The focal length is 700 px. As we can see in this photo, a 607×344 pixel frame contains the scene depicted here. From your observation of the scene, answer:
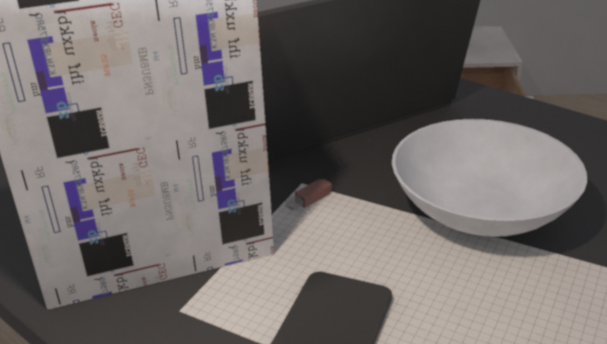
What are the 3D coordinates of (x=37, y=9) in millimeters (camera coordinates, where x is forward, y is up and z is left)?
(484, 112, 184)

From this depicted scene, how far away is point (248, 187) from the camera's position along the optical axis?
619 millimetres

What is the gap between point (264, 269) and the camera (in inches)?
25.59

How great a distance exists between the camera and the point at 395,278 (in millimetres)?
633

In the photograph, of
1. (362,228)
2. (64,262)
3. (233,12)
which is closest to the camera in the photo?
(233,12)

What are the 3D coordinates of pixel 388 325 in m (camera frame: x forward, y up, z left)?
(0.586, -0.127, -0.071)

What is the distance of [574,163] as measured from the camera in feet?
2.28

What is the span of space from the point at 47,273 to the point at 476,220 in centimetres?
37.1

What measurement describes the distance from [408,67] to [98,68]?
413 millimetres

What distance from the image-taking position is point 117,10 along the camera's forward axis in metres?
0.50

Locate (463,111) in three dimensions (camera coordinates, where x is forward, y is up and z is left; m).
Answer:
(0.894, 0.077, -0.203)

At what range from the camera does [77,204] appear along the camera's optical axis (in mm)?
571

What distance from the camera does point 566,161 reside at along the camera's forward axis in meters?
0.71

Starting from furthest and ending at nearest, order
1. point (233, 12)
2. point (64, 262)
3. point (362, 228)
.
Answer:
point (362, 228), point (64, 262), point (233, 12)

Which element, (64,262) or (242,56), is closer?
(242,56)

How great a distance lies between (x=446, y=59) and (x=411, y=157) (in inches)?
6.83

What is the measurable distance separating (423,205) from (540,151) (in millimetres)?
170

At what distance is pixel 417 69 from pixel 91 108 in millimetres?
428

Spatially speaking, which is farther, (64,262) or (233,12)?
(64,262)

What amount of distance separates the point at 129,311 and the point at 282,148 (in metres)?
0.27

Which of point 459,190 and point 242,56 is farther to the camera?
point 459,190

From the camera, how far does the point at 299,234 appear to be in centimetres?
69.2

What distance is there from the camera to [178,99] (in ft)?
1.82
